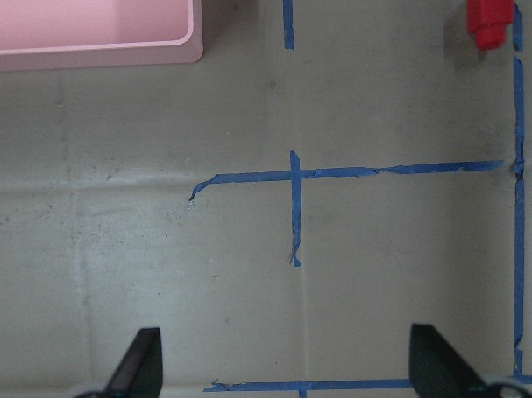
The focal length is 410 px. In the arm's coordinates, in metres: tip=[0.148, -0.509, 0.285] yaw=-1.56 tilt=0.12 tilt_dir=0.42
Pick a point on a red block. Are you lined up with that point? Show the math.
Red block: at (490, 14)
Going straight down, the gripper lands at: (277, 238)
Offset right in the image ≈ 0.212 m
Offset up in the image ≈ 0.221 m
Image right, in the arm's axes = (cos(yaw), sin(yaw)) = (cos(-1.56), sin(-1.56)) = (0.011, -1.000)
Image up, in the arm's axes = (-sin(yaw), cos(yaw)) = (1.000, 0.011)
Move = offset right × image right + offset up × image up = 0.212 × (0.011, -1.000) + 0.221 × (1.000, 0.011) = (0.223, -0.210) m
Goal = tip + move = (0.148, -0.509) + (0.223, -0.210) = (0.371, -0.719) m
Length of the move = √(0.223² + (-0.210)²) = 0.306 m
Lined up (within 0.02 m)? 0.306 ≥ 0.02, so no
